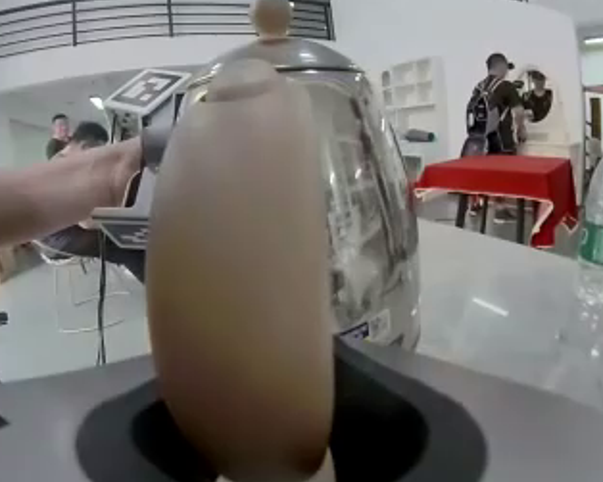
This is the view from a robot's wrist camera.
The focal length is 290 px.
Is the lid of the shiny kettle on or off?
It's on.
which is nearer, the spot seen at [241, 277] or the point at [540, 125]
The spot seen at [241, 277].
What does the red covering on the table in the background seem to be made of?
Fabric.
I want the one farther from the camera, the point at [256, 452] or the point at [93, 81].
The point at [93, 81].
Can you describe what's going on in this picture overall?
A shiny metal kettle stands on a light tabletop, partly hidden behind a blurry beige rounded shape close to the camera, and an arm reaches in from the left holding a device with black-and-white square markers. Behind it is a bright white room with a table covered in red cloth and a person with a backpack standing near a mirror. More people are on the left, and a clear plastic bottle is at the right edge.
